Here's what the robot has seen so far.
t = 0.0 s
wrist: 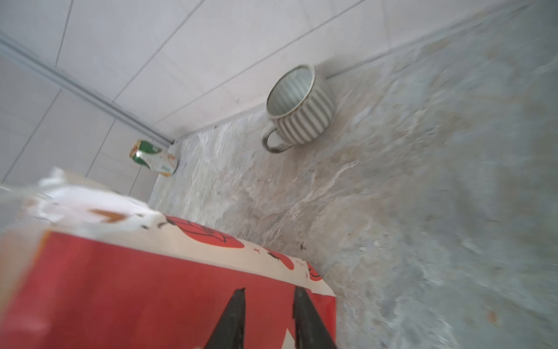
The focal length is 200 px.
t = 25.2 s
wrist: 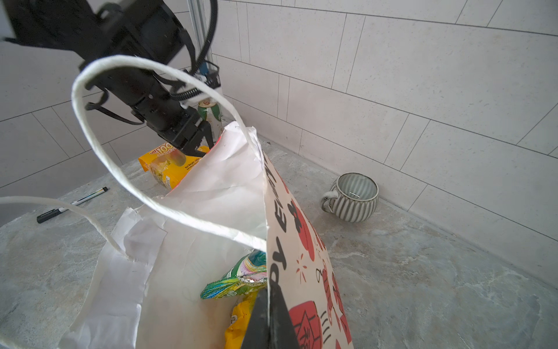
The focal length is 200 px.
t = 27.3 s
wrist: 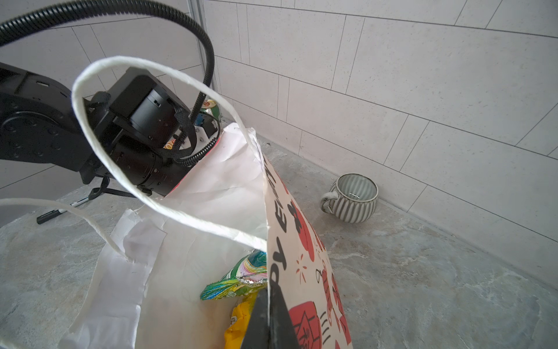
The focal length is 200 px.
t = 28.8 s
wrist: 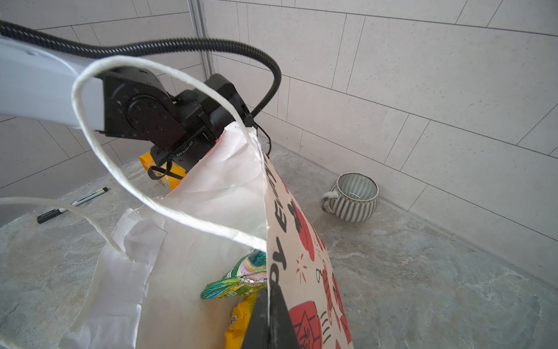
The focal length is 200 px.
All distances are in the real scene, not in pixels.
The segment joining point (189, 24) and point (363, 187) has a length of 0.686 m.
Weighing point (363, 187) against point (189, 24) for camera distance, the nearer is point (363, 187).
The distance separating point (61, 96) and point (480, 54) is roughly 0.524 m.
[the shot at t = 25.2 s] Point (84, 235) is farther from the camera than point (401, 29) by 0.095 m.
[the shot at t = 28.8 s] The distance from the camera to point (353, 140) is 0.499 m.
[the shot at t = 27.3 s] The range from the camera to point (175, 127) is 0.202 m.
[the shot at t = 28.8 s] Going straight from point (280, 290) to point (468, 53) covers 0.437 m.
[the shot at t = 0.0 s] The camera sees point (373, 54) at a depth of 0.329 m.
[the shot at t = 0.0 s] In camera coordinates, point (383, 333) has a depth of 0.190 m.
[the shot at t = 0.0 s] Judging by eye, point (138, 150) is 0.533 m from the camera.
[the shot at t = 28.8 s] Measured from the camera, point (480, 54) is 0.295 m away.
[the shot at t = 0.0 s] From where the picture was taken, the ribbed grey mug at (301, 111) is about 0.268 m away.
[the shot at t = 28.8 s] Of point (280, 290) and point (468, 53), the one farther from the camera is point (468, 53).
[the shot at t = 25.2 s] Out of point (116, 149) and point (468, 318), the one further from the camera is point (116, 149).
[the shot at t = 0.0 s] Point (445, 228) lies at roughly 0.190 m from the camera.
